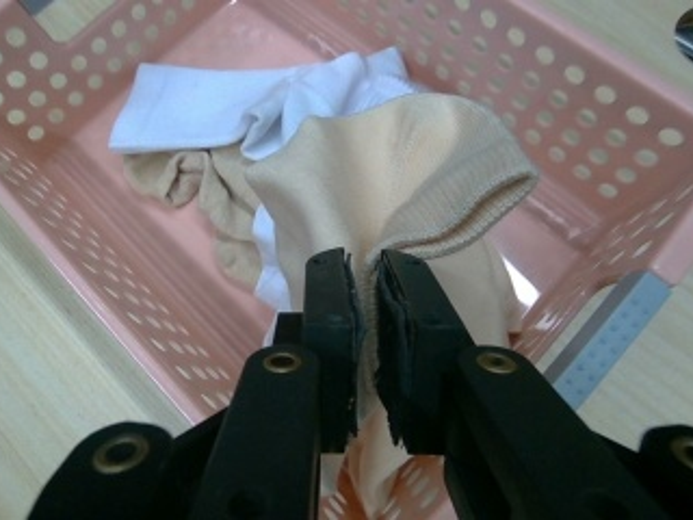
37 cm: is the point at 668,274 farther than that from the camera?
no
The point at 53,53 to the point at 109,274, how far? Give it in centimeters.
I'd say 13.0 cm.
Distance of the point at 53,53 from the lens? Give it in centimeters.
Maybe 23.8 cm.
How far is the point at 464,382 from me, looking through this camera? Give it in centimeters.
7.0 cm from the camera.
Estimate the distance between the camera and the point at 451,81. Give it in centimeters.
That's 25.9 cm.
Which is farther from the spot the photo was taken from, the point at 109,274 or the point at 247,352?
I think the point at 247,352.
